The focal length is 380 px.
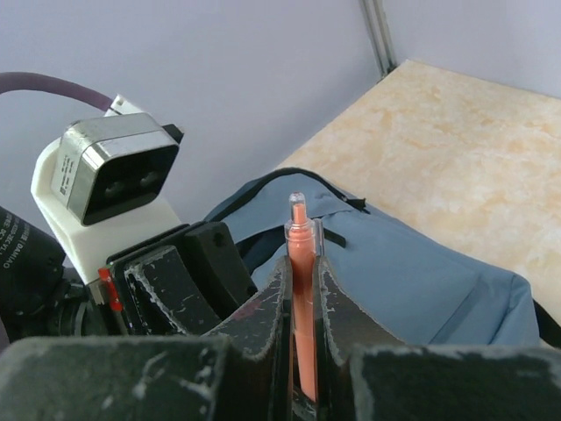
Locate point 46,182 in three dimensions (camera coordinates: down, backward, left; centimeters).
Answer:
(-1.2, -17.2, 10.0)

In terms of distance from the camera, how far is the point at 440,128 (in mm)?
615

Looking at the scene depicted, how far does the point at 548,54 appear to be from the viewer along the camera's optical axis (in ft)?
1.70

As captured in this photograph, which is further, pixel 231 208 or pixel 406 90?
pixel 406 90

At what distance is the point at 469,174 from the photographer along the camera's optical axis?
0.53 m

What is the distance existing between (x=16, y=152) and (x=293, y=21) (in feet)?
1.61

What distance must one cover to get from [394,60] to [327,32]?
175 mm

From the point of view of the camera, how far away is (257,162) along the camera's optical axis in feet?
2.59

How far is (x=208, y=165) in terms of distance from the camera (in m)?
0.74

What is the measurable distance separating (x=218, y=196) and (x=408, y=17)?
0.50 m

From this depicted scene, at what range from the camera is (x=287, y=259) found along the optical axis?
137mm

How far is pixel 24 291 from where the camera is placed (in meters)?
0.20

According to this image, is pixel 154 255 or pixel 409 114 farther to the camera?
pixel 409 114

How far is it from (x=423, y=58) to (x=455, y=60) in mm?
77

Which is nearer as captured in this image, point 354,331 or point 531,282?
point 354,331

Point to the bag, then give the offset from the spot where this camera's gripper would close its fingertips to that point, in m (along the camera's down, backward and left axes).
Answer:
(417, 272), offset (0.030, -0.157, -0.104)

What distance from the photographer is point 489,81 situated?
0.63 meters

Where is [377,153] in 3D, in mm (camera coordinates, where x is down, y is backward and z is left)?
(-97, -640, -167)
